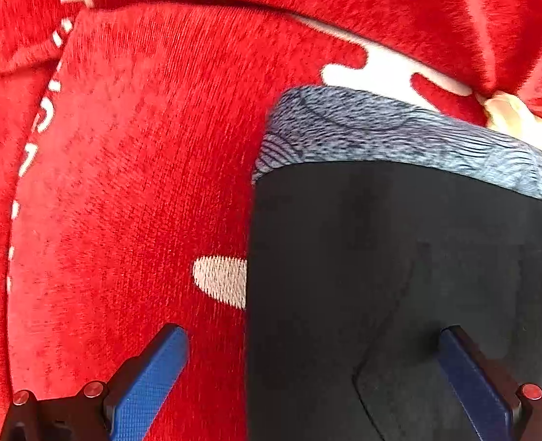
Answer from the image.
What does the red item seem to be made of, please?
It seems to be made of a soft, plush fabric.
Which is closer: the red blanket located at (x=124, y=180), the pants located at (x=406, y=311)?
the pants
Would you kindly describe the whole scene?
A black fabric item with a grey patterned band along its top edge lies on a fuzzy red surface with off-white markings. Two gripper fingers with blue inner faces reach in from the bottom of the view.
What's the as-the-crow-flies distance from the pants located at (x=406, y=311) to pixel (x=253, y=272)? Use millimetres.
59 millimeters
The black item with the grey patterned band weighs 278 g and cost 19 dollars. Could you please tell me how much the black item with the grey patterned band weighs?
It weighs 278 g.
Work out whether pixel (x=460, y=68) or pixel (x=424, y=257) is the more distant one.
pixel (x=460, y=68)
Could you estimate how far pixel (x=316, y=64) is from the camera? Use millimetres.
182 millimeters
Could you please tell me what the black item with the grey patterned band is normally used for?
It looks like a piece of clothing, so it is normally used for wearing.
